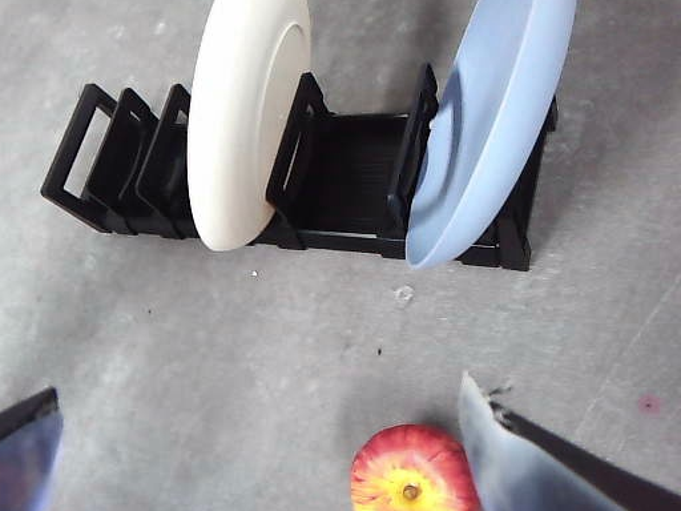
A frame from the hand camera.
Please say if the apple at [411, 493] is on the left or right of the tool.
right
How far must the jaws travel forward to reach the level of the apple at [411, 493]?
approx. 14.2 centimetres
How far is the apple at [411, 493] displaced vertically from the end effector's aim, in the end effector frame?
down 14.3 centimetres
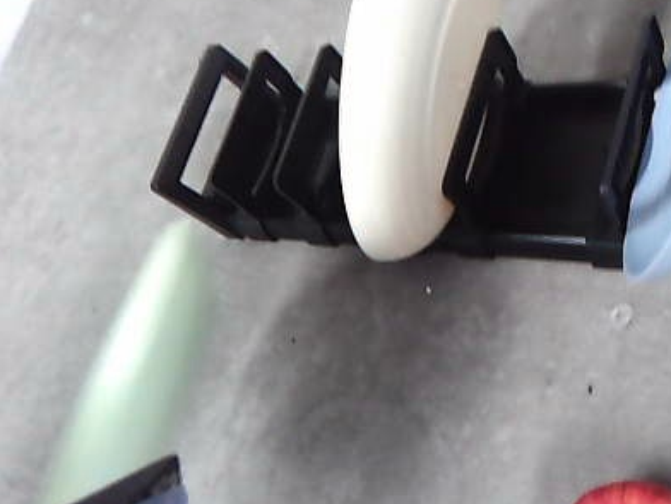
Please say if the cream-white plate at [415, 74] is on the left or right of the tool.
left
How far must the jaws travel forward to reach the level of the black plate rack at [555, 177]?
approx. 34.2 centimetres
How far is the cream-white plate at [415, 74] displaced vertically from the end effector's aim, in the end effector frame?
up 5.3 centimetres
